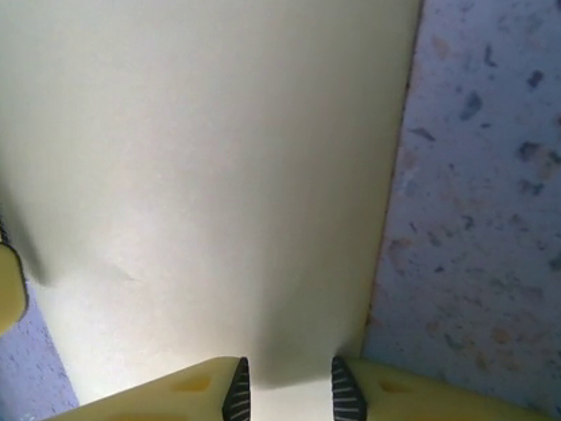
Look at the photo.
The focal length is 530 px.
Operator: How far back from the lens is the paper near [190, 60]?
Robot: ~2.9 inches
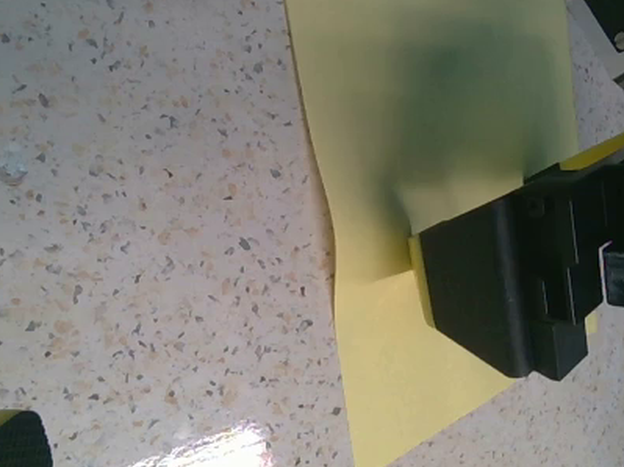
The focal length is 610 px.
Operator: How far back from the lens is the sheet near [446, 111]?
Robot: ~10.3 inches
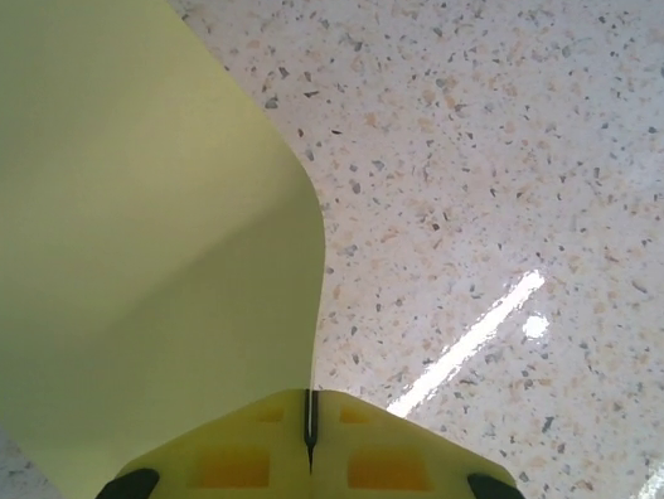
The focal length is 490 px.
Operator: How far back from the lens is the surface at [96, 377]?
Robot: ~5.1 inches
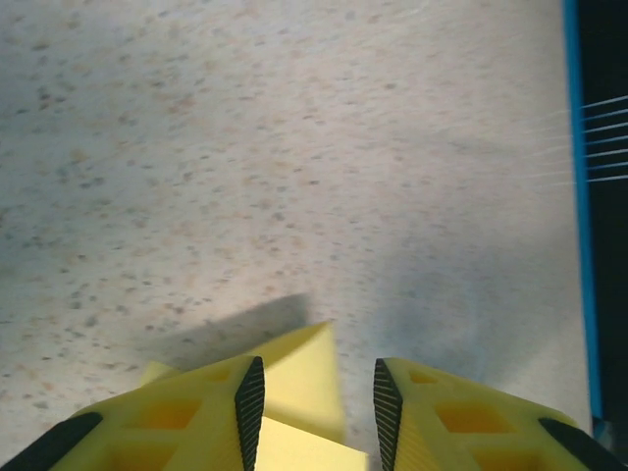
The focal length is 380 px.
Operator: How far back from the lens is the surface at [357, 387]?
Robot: ~8.0 inches
